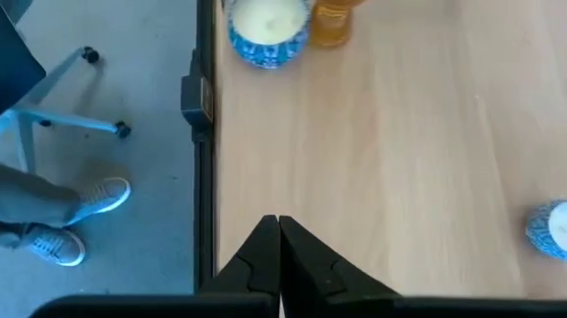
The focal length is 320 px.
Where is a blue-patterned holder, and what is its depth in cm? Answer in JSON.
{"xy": [537, 227], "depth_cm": 33.2}
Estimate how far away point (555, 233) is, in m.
0.323
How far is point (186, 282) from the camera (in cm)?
112.3
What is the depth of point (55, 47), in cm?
133.9
